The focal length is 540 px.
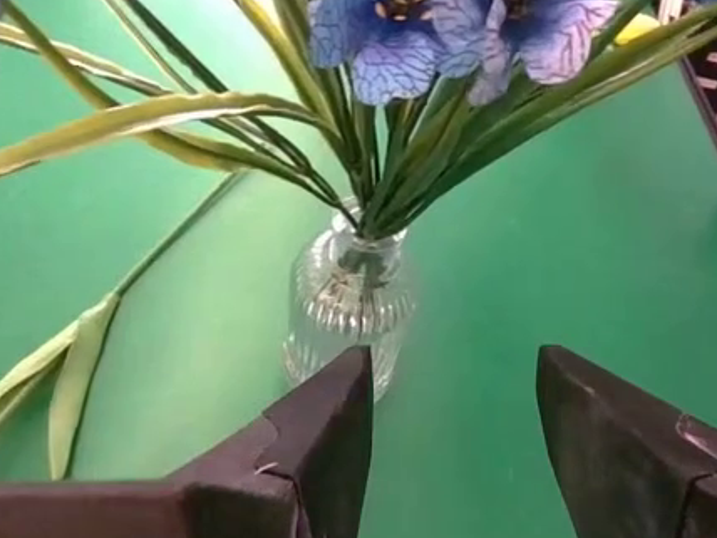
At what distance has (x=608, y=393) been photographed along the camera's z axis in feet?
0.256

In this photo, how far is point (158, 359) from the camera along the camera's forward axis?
30.3 cm

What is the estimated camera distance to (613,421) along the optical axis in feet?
0.229

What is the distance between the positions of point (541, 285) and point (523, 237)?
4.5cm

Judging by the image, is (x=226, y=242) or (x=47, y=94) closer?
(x=226, y=242)

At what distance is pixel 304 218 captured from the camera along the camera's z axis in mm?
379

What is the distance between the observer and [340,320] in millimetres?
242

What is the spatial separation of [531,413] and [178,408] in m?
0.199

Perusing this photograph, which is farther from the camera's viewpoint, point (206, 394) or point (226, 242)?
point (226, 242)

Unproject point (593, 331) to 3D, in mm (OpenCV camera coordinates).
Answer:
(162, 43, 360)

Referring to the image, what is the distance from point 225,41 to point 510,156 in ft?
0.882

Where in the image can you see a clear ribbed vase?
(347, 300)

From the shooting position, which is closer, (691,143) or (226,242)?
(226,242)

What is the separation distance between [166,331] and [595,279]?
0.969 ft

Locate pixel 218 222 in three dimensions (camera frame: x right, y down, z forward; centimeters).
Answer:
(-9.1, -3.1, 36.7)

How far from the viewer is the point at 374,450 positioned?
290 millimetres

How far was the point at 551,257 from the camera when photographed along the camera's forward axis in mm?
397

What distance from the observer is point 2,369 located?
0.289 m
